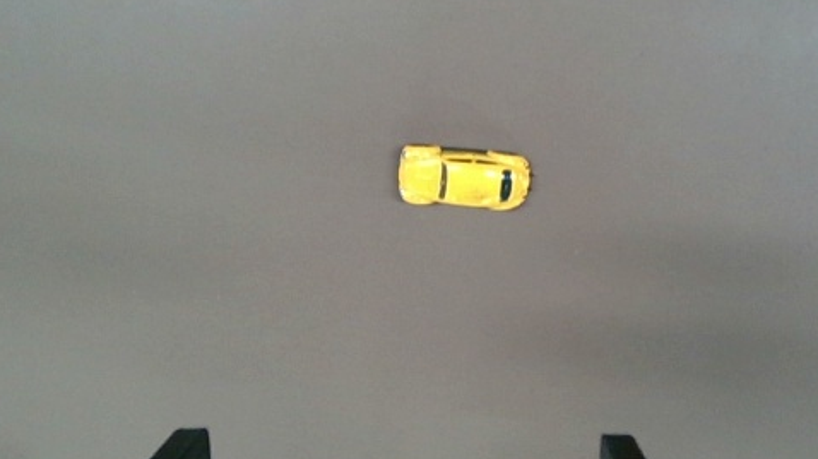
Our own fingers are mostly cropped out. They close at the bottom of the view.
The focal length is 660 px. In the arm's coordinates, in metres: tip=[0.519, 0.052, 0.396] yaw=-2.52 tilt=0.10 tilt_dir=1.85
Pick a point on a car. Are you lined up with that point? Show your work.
Car: at (464, 175)
Going straight down, the gripper lands at: (450, 186)
Gap right in the picture ≈ 0.011 m
Gap up in the picture ≈ 0.008 m
Picture right, in the arm's axes = (cos(yaw), sin(yaw)) = (cos(-2.52), sin(-2.52)) = (-0.813, -0.582)
Picture up, in the arm's axes = (-sin(yaw), cos(yaw)) = (0.582, -0.813)
Move = gap right × picture right + gap up × picture up = 0.011 × (-0.813, -0.582) + 0.008 × (0.582, -0.813) = (-0.004, -0.013) m
New position = tip + move = (0.519, 0.052) + (-0.004, -0.013) = (0.515, 0.039) m
Distance to move = √((-0.004)² + (-0.013)²) = 0.014 m
Lined up (within 0.02 m)? 0.014 < 0.02, so yes
